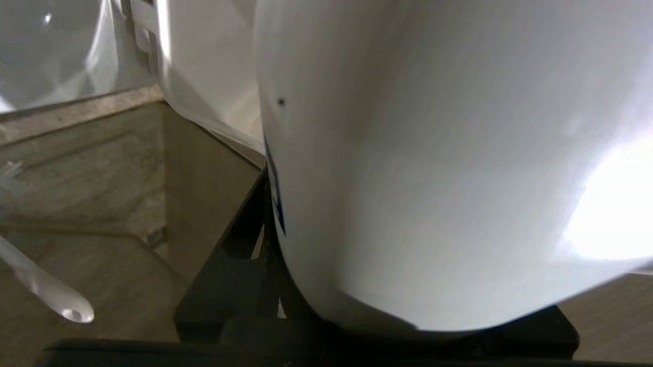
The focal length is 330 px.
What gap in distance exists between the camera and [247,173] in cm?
79.8

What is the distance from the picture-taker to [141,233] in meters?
1.02
